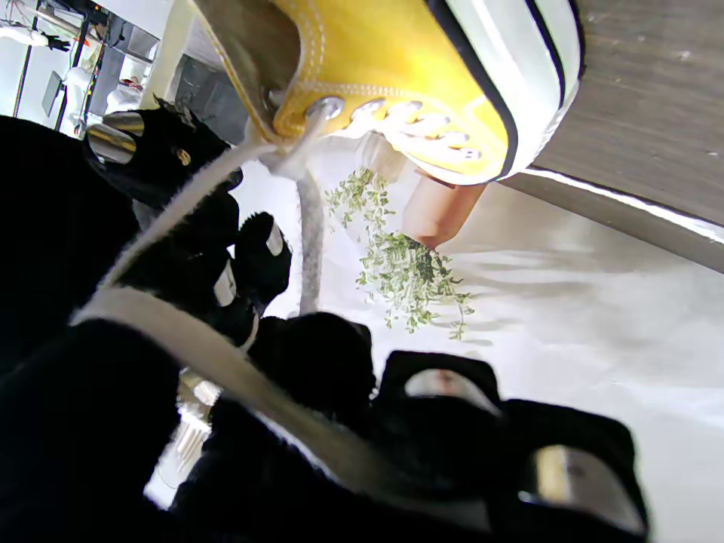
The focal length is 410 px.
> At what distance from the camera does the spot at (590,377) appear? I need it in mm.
approx. 418 mm
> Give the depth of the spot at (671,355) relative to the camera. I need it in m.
approx. 0.383 m
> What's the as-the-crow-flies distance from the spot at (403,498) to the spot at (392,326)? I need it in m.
approx. 0.499 m
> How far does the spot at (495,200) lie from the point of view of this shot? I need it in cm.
approx. 49.3 cm
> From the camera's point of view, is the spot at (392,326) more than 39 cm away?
yes
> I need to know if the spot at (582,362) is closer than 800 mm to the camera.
yes
